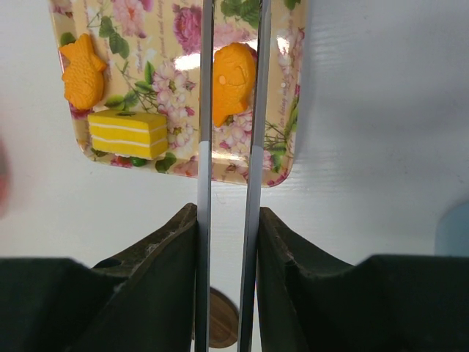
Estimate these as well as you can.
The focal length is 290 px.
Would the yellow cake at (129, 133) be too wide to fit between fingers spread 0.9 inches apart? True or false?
True
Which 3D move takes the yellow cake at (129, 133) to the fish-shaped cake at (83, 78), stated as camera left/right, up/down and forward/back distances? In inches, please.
1.7 left, 1.9 up, 0.3 forward
